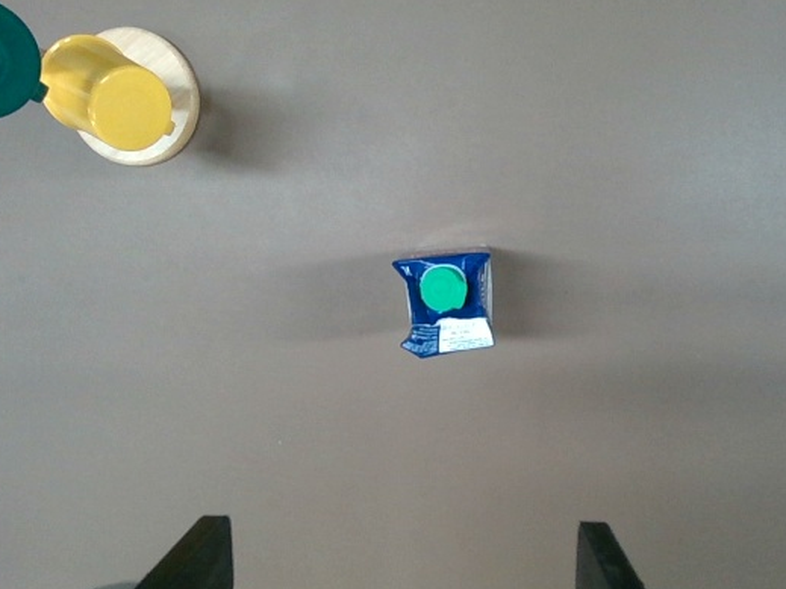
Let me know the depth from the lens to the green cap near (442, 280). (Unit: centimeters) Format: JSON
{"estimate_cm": 41.0}
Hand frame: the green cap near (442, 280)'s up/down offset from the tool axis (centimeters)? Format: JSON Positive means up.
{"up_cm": 7.6}
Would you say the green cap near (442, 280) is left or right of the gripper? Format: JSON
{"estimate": "right"}
